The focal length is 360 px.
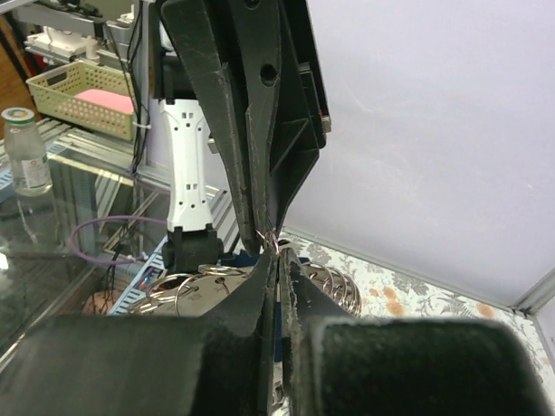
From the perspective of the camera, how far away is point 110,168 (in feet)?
2.796

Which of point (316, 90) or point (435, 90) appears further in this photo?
point (435, 90)

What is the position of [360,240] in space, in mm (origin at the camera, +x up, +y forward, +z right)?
(-80, 879, 207)

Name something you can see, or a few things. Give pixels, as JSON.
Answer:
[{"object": "chain", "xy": [338, 286]}]

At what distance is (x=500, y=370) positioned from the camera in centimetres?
3.1

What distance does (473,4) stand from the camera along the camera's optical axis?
56.5cm

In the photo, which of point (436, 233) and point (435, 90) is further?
point (436, 233)

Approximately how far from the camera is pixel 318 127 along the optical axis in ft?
0.680

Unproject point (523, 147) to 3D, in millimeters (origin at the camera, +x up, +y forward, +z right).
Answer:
(116, 667, 473)

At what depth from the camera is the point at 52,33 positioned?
3.936ft

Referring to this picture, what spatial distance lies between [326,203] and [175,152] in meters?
0.425

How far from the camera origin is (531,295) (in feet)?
2.771

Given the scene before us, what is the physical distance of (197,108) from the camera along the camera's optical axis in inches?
20.48

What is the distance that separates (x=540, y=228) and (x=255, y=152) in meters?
0.826

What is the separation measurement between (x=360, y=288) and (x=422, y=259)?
0.724 ft

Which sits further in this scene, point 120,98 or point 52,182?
point 120,98

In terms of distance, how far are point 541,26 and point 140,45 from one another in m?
0.713

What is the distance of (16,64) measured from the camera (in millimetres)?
1446
